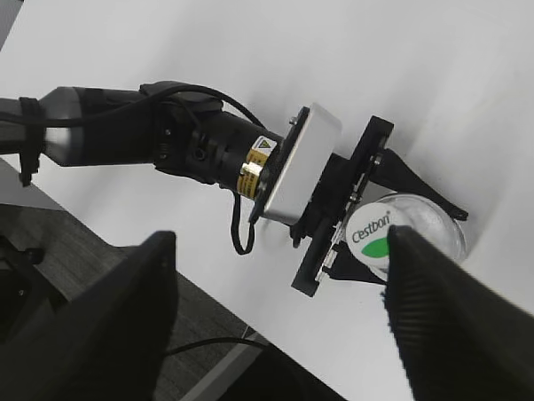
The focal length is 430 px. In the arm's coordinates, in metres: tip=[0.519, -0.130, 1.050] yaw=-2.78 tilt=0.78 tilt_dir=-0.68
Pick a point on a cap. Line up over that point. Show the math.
Cap: pixel (374, 236)
Where the gripper would land: (375, 264)
Gap right in the picture: about 0.000 m
Gap up in the picture: about 0.014 m
Picture right, in the arm's axes = (cos(yaw), sin(yaw)) = (cos(-2.78), sin(-2.78)) = (-0.935, -0.354)
Picture up, in the arm's axes = (-sin(yaw), cos(yaw)) = (0.354, -0.935)
Move = gap right * picture right + gap up * picture up = 0.000 * (-0.935, -0.354) + 0.014 * (0.354, -0.935) = (0.005, -0.013) m
Goal = tip + move = (0.519, -0.130) + (0.005, -0.013) = (0.524, -0.143) m
Length of the move = sqrt(0.005^2 + (-0.013)^2) = 0.014 m
Lined up to begin with (within 0.02 m)? 0.014 < 0.02, so yes
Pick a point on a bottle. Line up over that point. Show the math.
Bottle: pixel (435, 228)
Where the gripper would land: (375, 264)
Gap right in the picture: about 0.022 m
Gap up in the picture: about 0.022 m
Picture right, in the arm's axes = (cos(yaw), sin(yaw)) = (cos(-2.78), sin(-2.78)) = (-0.935, -0.354)
Picture up, in the arm's axes = (-sin(yaw), cos(yaw)) = (0.354, -0.935)
Move = gap right * picture right + gap up * picture up = 0.022 * (-0.935, -0.354) + 0.022 * (0.354, -0.935) = (-0.013, -0.028) m
Goal = tip + move = (0.519, -0.130) + (-0.013, -0.028) = (0.506, -0.158) m
Length of the move = sqrt((-0.013)^2 + (-0.028)^2) = 0.031 m
Lined up to begin with (within 0.02 m)? 0.031 >= 0.02, so no
